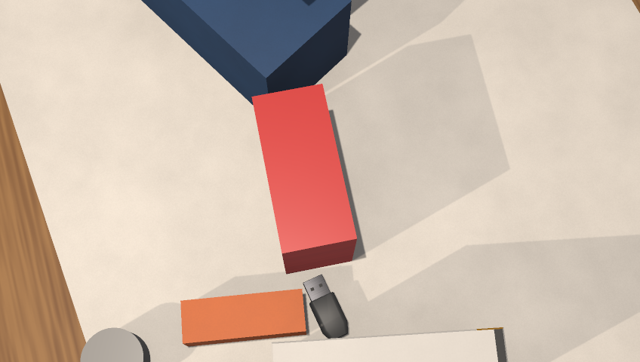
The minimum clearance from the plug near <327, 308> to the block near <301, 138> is 0.005 meters.
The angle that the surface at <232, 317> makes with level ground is 0°.
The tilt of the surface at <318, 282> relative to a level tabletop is 0°.
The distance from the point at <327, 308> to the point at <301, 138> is 0.098 meters.
